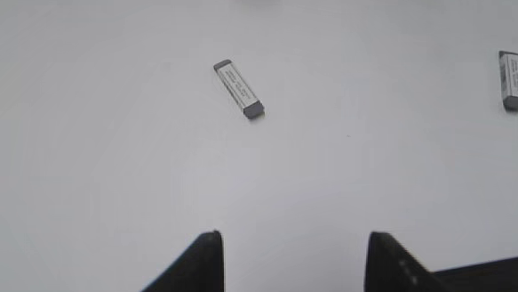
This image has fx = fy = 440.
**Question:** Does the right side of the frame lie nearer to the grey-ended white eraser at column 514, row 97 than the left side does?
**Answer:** yes

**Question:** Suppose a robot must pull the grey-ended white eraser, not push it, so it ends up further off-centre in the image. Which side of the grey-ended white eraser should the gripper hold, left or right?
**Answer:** right

